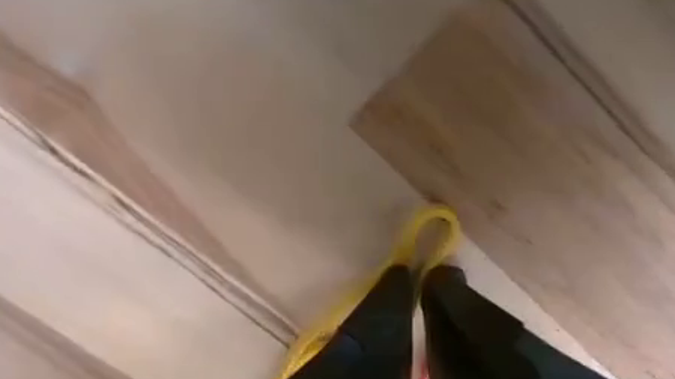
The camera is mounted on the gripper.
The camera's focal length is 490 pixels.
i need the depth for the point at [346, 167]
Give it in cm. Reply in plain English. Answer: About 10.1 cm.
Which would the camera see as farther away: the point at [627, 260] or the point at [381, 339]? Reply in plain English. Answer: The more distant is the point at [627, 260].
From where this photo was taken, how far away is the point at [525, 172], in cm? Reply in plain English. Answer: 9.8 cm or so.
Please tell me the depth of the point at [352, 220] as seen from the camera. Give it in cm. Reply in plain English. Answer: Approximately 10.6 cm.
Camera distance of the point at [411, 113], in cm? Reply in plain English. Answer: It's 9.5 cm away.
